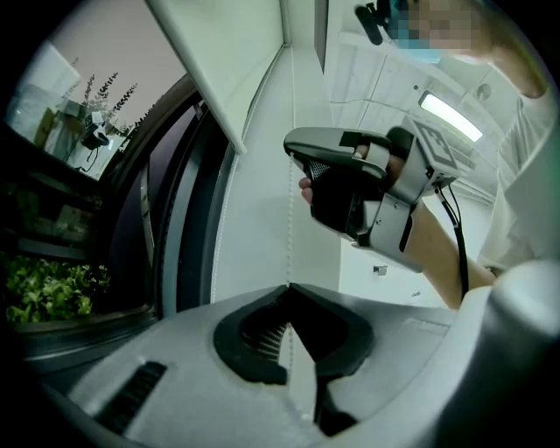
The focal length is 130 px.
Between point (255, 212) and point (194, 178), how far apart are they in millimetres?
131

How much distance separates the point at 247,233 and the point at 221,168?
138mm

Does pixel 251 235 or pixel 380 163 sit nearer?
pixel 380 163

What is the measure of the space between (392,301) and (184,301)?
88.36 inches

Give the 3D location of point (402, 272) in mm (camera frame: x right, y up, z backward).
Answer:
(1659, -682, -1399)

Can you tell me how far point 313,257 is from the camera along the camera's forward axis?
21.5 centimetres

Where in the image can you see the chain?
(290, 219)

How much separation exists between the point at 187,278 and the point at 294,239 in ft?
0.66

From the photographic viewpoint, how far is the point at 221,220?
0.24 m

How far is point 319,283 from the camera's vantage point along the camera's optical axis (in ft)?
0.67

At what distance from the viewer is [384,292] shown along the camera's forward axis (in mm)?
1396

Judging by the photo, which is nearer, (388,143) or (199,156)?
(388,143)

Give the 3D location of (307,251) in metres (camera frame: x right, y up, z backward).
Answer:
(0.042, -0.047, -0.218)

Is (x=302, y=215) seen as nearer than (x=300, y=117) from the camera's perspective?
Yes

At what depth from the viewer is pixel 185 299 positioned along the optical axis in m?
0.18

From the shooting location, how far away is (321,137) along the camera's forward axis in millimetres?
104

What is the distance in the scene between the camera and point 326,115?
0.28 m

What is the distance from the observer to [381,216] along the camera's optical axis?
86mm
